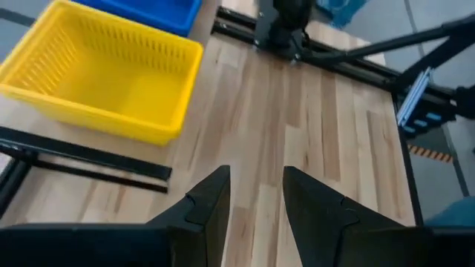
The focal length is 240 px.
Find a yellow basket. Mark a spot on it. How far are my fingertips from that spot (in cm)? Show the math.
Where the fingertips would meet: at (261, 177), depth ≈ 11.0 cm
Yellow basket: at (102, 70), depth ≈ 29.2 cm
Ahead = object depth − fingertip depth = 29.2 − 11.0 = 18.2 cm
Right of the fingertips ≈ -17.7 cm
Down from the fingertips ≈ -9.9 cm
Straight-line distance = √(ahead² + right² + down²) = √(18.2² + (-17.7)² + (-9.9)²) = 27.2 cm
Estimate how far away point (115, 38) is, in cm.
27.3
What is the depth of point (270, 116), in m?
0.530
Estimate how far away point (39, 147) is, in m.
0.217
